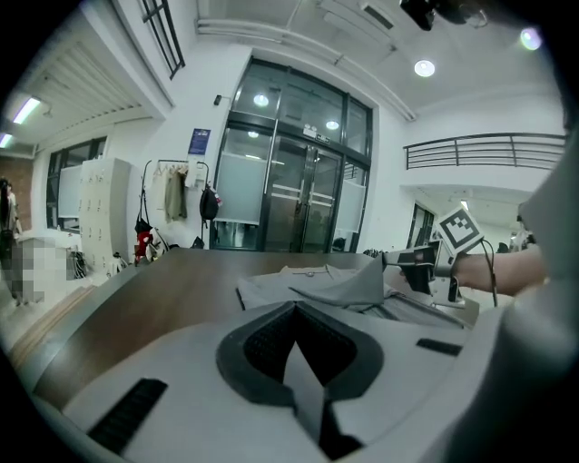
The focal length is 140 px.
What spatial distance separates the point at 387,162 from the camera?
2974mm

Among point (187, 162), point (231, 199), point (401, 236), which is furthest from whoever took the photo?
point (401, 236)

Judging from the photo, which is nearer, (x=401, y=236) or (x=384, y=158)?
(x=384, y=158)

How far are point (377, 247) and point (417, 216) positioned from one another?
283.6 centimetres

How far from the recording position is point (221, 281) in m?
0.373

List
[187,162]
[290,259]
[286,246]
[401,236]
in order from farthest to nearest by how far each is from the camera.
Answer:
[401,236]
[286,246]
[187,162]
[290,259]

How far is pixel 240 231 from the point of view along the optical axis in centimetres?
261.4

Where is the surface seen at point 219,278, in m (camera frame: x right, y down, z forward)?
(-0.220, 0.145, 0.390)

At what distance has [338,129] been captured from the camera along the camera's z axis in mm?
2796

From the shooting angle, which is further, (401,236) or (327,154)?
(401,236)

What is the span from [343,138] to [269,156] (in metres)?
1.915

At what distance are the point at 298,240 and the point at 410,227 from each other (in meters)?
4.089

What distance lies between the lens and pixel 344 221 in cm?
326.9

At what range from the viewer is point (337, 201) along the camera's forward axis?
299.5 cm

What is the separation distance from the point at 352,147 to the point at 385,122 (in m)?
1.431

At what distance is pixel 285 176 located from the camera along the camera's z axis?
259.6 cm

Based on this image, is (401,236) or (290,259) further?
(401,236)

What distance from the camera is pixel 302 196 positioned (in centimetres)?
277.5

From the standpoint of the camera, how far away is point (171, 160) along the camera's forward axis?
1.541 metres

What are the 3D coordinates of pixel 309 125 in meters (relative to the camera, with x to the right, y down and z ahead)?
(0.417, -2.220, 2.449)

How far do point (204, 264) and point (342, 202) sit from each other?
10.530 ft

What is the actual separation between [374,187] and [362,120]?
205.2 centimetres

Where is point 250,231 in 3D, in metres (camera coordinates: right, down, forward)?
(-0.781, 0.009, 2.663)
